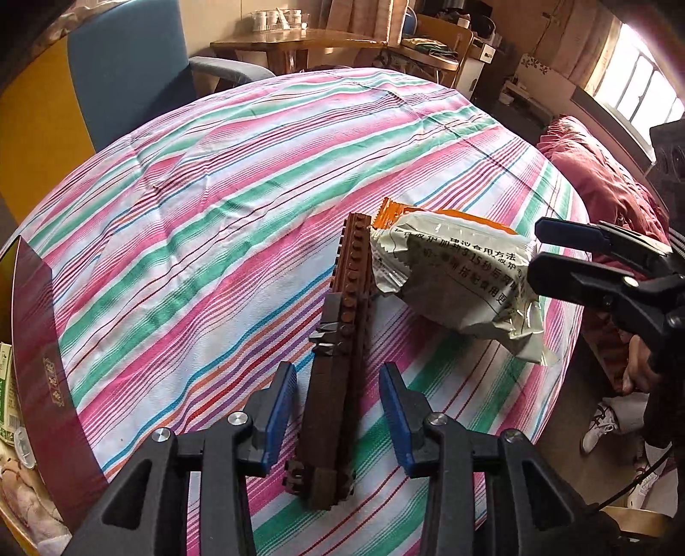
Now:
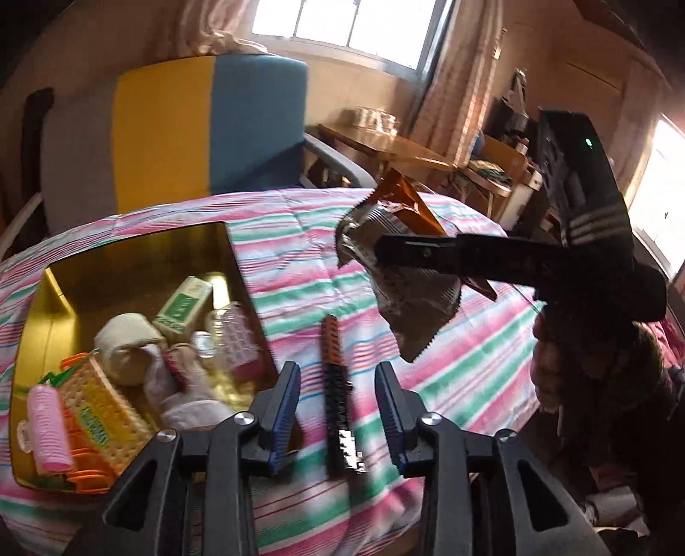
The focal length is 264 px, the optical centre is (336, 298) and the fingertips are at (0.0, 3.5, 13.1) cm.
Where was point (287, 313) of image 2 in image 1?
[101, 341]
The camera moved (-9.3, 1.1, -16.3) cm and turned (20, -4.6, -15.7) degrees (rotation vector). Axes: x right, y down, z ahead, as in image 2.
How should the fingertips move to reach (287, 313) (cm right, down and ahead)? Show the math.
In image 1: (101, 341)
Lens distortion: too large to triangulate
Estimated depth ≈ 28.3 cm
Right of the camera = (x - centre x) · depth / focal length = (287 - 336) · 28.3 / 264 = -5.3 cm
Down from the camera = (y - centre y) · depth / focal length = (313 - 298) · 28.3 / 264 = 1.6 cm
Offset = (right, down, depth) - fingertips = (-5.3, 1.6, 28.3) - (0.0, 3.5, 13.1) = (-5.3, -1.9, 15.2) cm
If I closed now, would that point be between the fingertips? no
